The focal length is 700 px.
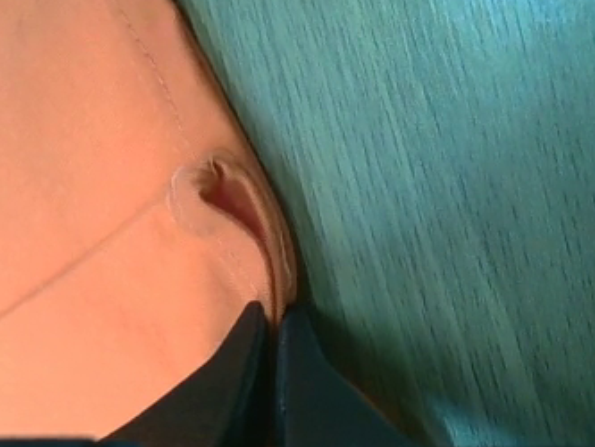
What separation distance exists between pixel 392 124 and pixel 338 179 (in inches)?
0.65

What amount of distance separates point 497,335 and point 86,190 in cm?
11.2

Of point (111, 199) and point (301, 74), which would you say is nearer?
point (301, 74)

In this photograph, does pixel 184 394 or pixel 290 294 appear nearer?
pixel 184 394

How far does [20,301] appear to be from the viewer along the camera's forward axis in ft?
0.70

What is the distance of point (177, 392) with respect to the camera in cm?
9.6

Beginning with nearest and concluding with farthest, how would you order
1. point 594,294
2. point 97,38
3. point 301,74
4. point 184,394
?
point 184,394 < point 594,294 < point 301,74 < point 97,38

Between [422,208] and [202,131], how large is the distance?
53 mm

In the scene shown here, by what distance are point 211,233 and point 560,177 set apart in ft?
0.24

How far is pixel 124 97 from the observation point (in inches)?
6.65

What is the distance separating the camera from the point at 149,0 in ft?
0.52

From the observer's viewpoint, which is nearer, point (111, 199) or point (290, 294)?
point (290, 294)

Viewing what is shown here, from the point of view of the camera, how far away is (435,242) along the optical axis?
0.13 m

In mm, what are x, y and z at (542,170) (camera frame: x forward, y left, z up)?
(117, -41, 9)

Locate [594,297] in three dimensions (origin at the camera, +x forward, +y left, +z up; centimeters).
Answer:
(11.7, -5.0, -1.2)

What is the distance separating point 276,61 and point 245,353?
0.06 metres

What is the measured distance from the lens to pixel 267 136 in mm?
148

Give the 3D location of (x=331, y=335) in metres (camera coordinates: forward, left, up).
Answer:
(0.149, -0.007, -0.024)

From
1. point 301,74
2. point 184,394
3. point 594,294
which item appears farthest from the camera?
point 301,74

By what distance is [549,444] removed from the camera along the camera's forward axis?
0.13m

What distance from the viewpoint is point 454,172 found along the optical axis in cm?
12.6

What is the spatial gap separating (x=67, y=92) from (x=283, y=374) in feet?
0.36

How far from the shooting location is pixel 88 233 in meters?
0.19
